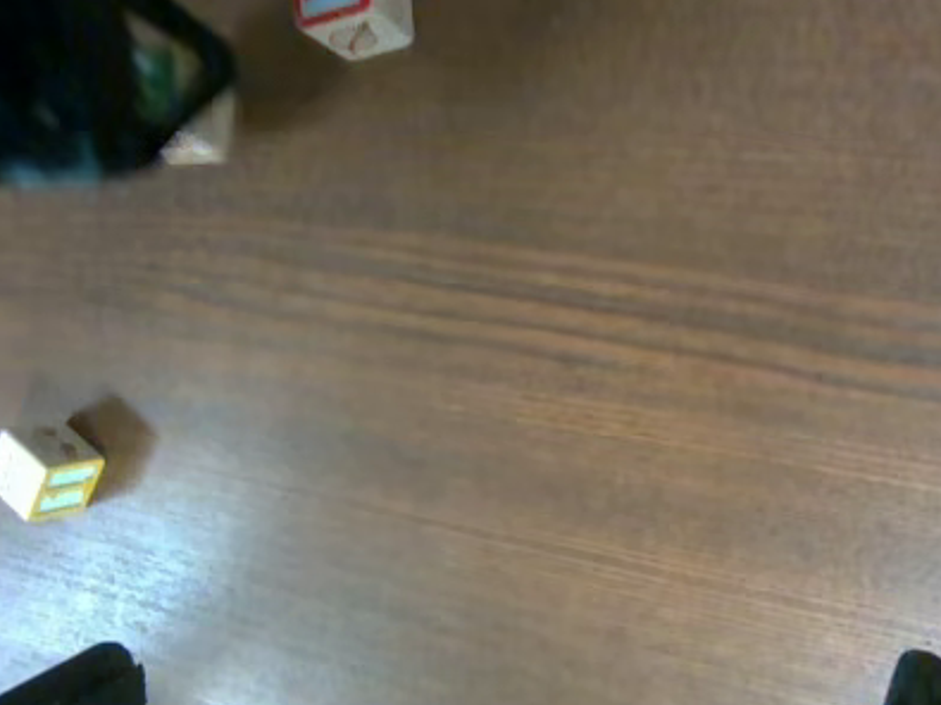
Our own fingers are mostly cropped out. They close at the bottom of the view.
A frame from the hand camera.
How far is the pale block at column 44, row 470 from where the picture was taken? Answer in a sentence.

It's about 0.325 m away.

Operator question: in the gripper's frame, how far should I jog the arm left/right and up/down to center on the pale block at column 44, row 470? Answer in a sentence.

To center the pale block at column 44, row 470 on the tool axis, the gripper moves 0.198 m to the left and 0.089 m down.

